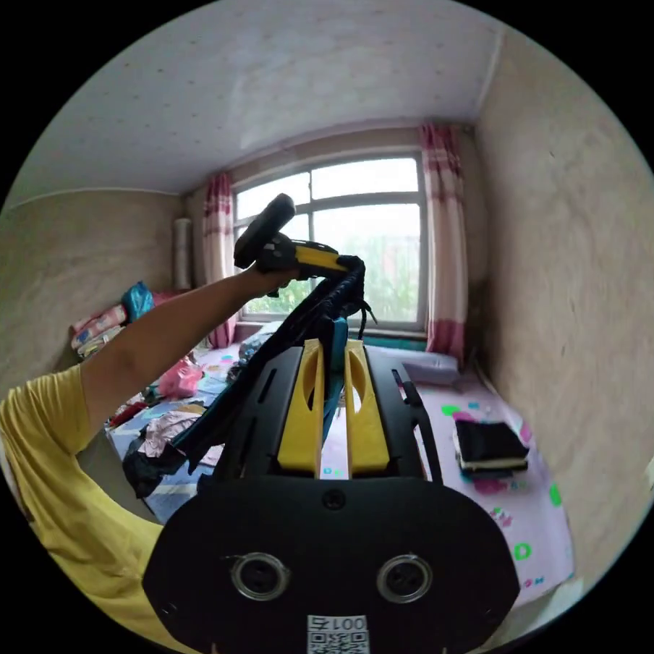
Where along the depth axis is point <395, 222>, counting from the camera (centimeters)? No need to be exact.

192 centimeters

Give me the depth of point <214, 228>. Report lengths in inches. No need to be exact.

95 inches

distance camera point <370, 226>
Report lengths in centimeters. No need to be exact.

205 centimeters

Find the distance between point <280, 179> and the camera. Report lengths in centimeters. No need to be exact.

225 centimeters

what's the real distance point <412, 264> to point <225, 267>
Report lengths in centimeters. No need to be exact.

243 centimeters

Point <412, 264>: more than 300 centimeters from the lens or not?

no

